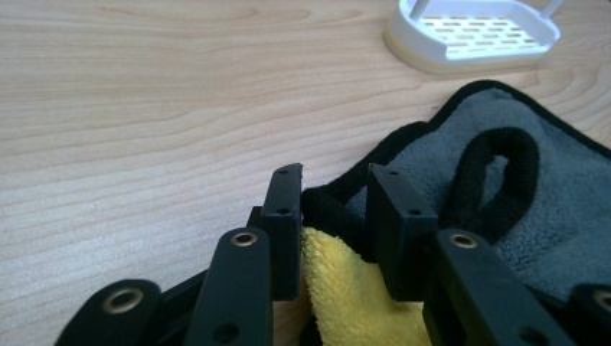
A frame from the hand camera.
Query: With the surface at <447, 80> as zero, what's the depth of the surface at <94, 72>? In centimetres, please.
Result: -7.3 centimeters
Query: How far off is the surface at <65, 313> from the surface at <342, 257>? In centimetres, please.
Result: 9.2 centimeters
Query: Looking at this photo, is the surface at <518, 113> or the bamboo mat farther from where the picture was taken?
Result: I don't see the bamboo mat anywhere in the frame.
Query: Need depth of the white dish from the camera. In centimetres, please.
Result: 25.9 centimeters
